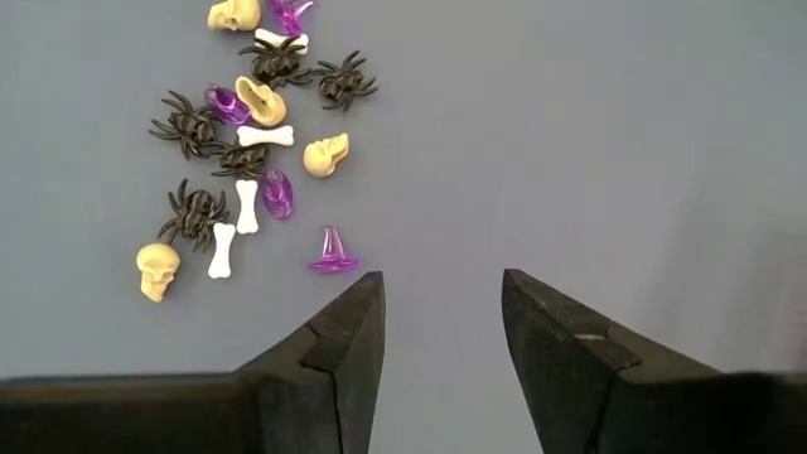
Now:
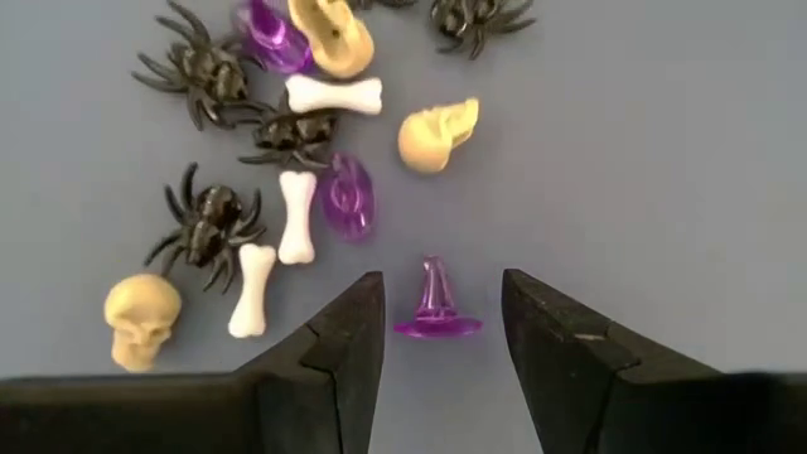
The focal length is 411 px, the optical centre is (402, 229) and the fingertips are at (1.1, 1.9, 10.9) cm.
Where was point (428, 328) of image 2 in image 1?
[326, 265]
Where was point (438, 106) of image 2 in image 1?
[325, 138]
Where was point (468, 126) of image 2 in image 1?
[341, 148]
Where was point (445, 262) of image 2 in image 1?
[338, 229]
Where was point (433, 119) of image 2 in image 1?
[321, 145]
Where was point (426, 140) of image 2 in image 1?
[317, 157]
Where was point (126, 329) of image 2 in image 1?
[149, 272]
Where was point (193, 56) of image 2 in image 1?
[183, 118]
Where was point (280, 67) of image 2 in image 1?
[234, 122]
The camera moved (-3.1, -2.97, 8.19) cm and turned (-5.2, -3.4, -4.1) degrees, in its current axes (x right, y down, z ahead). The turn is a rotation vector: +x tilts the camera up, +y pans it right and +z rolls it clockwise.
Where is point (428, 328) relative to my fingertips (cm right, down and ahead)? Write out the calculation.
Same point in image 1: (326, 265)
Lens distortion: small
Without the rotation = (326, 265) rotated by (5.2, 3.4, 4.1) degrees = (350, 223)
Disparity in y = 223 − 328 = -105 px
Pixels from centre = 223 − 229 = -6 px
Depth = (focal length × move down − pixels from centre × move ahead) / disparity = (411 × (-2.97) − (-6) × 8.19) / (-105) = (-1220.67 − (-49.14)) / (-105) = -1171.53 / (-105) = 11.2 cm
Right of the camera = (x − centre x) × depth / focal length = (428 − 402) × 11.2 / 411 = 0.7 cm
Down from the camera = (y − centre y) × depth / focal length = (328 − 229) × 11.2 / 411 = 2.7 cm
Offset = (right, down, depth) − fingertips = (0.7, 2.7, 11.2) − (1.1, 1.9, 10.9) = (-0.4, 0.8, 0.3) cm
Between the fingers? yes
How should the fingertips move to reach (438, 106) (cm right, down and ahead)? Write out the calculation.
Same point in image 1: (325, 138)
Lens distortion: small
Without the rotation = (325, 138) rotated by (5.2, 3.4, 4.1) degrees = (357, 94)
Disparity in x = 357 − 438 = -81 px
Pixels from centre = 357 − 402 = -45 px
Depth = (focal length × move right − pixels from centre × move ahead) / disparity = (411 × (-3.1) − (-45) × 8.19) / (-81) = (-1274.1 − (-368.55)) / (-81) = -905.55 / (-81) = 11.2 cm
Right of the camera = (x − centre x) × depth / focal length = (438 − 402) × 11.2 / 411 = 1.0 cm
Down from the camera = (y − centre y) × depth / focal length = (106 − 229) × 11.2 / 411 = -3.4 cm
Offset = (right, down, depth) − fingertips = (1.0, -3.4, 11.2) − (1.1, 1.9, 10.9) = (-0.1, -5.3, 0.3) cm
Between the fingers? no
